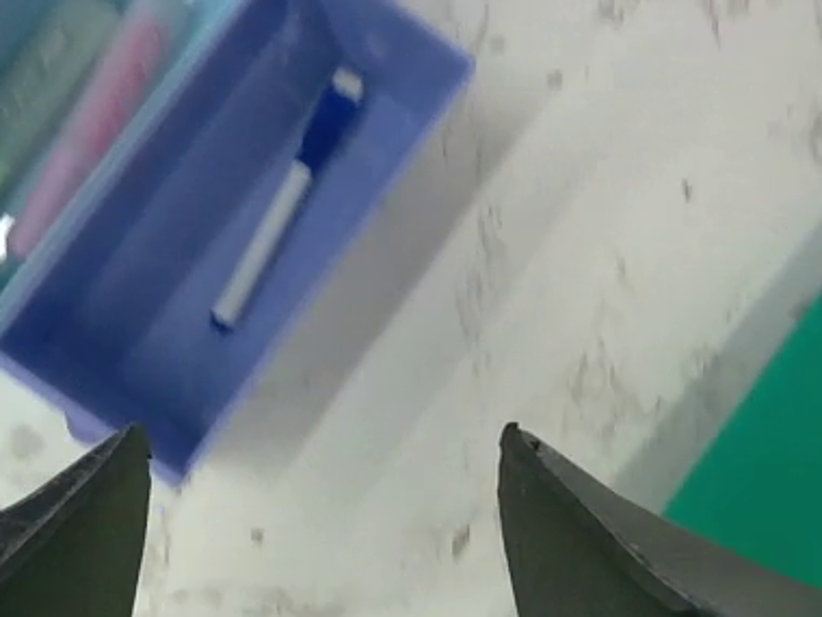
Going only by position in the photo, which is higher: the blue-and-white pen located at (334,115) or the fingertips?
In the photo, the blue-and-white pen located at (334,115) appears higher than the fingertips.

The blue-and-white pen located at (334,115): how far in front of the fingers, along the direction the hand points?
That'd be 196 millimeters.

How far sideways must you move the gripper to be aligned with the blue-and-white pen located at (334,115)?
That's 4 millimeters to the right.

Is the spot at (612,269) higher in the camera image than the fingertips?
Yes.

